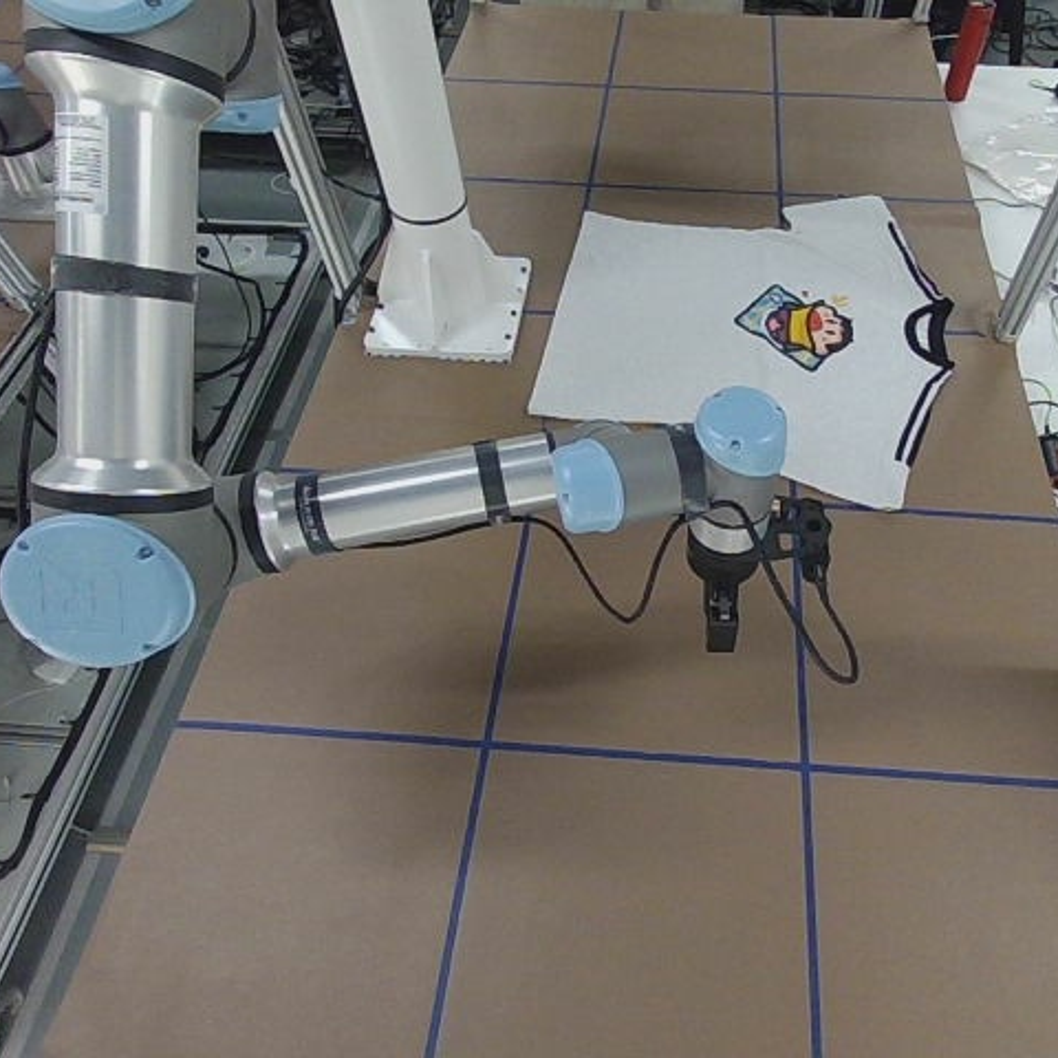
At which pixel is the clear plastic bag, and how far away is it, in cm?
(1028, 153), 196.9 cm
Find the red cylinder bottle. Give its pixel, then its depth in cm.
(973, 36), 198.0 cm
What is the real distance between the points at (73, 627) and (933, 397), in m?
1.218
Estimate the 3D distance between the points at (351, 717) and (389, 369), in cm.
62.9
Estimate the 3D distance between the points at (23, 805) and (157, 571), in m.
1.575
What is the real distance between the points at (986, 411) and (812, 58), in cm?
120.6
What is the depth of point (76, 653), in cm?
57.2
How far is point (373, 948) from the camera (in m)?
0.892
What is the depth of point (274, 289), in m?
2.606
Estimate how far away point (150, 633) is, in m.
0.577
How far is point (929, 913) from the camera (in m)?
0.912
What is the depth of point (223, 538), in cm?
68.5
